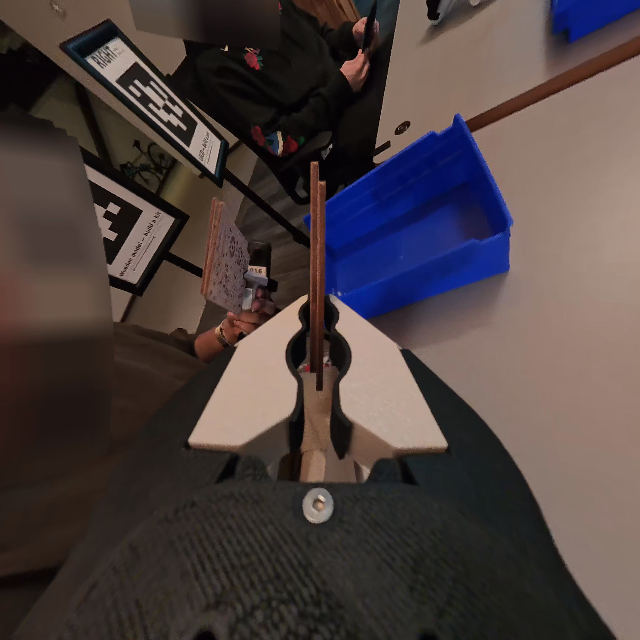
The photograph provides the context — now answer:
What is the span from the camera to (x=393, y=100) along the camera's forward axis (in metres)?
0.632

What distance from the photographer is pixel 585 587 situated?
8.54 inches

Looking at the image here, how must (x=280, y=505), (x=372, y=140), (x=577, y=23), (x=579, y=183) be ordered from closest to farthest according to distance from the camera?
(x=280, y=505) < (x=579, y=183) < (x=577, y=23) < (x=372, y=140)

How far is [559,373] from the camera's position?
27.5cm

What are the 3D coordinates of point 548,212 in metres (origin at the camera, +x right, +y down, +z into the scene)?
(0.288, -0.136, 0.338)

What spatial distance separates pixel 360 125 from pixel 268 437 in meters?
1.017

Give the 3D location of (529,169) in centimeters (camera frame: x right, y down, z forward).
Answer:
(29.1, -21.0, 37.4)

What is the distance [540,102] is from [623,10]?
122 mm

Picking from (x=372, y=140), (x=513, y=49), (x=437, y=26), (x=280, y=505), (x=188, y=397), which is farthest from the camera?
(x=372, y=140)

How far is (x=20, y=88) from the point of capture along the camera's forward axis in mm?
3988

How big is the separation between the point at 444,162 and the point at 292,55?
875mm

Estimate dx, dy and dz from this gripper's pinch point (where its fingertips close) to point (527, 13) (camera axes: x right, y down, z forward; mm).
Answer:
(366, -526, 321)

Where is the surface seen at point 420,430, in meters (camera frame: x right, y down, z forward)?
(0.025, 0.028, 0.068)

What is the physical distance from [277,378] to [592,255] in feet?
1.269

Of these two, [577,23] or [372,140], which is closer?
[577,23]

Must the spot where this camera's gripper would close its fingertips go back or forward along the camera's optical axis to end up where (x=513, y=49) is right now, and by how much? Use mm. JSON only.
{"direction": "forward", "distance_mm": 309}

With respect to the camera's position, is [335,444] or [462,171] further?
[462,171]

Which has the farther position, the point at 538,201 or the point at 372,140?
the point at 372,140

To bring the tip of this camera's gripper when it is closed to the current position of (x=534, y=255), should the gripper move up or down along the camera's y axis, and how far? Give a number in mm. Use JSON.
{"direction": "up", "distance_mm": 65}

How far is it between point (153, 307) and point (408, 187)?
406.7cm

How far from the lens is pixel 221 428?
0.222 ft

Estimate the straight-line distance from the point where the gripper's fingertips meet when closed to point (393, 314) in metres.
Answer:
0.296

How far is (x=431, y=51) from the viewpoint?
610mm

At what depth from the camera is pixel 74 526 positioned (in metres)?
0.291

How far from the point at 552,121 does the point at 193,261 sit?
367.5 centimetres

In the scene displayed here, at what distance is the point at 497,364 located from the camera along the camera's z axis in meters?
0.312

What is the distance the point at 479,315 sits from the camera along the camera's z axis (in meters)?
0.344
